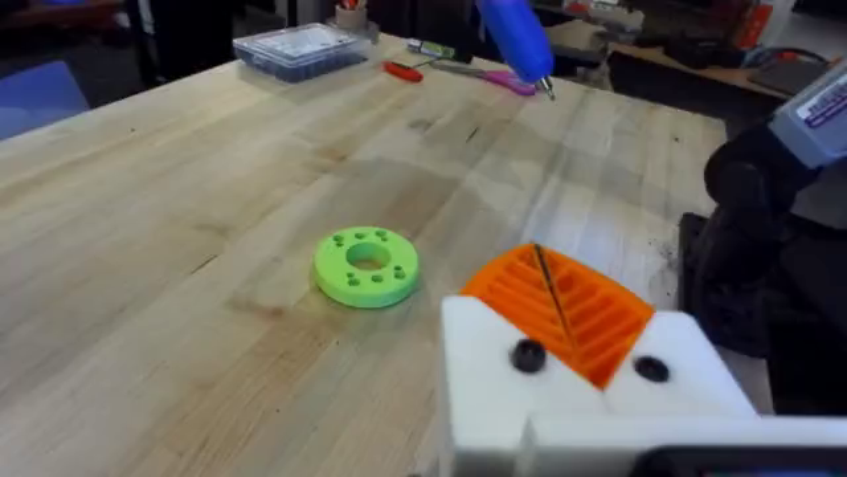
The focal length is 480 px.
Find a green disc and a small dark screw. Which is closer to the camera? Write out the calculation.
Green disc: at (365, 257), depth: about 42.8 cm
Small dark screw: at (527, 357), depth: about 10.9 cm
Depths: 10.9 < 42.8
Answer: small dark screw
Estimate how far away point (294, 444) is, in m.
0.29
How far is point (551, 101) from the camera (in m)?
0.81
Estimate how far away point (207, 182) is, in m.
0.51
